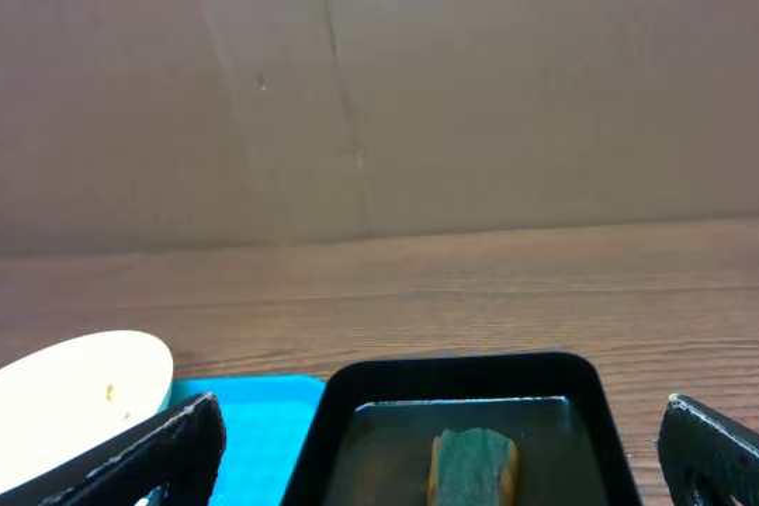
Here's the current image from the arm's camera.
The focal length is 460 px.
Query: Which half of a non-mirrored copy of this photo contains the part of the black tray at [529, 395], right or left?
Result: right
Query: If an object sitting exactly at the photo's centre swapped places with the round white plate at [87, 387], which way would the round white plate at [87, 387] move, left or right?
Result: right
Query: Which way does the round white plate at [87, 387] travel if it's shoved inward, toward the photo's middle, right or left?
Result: right
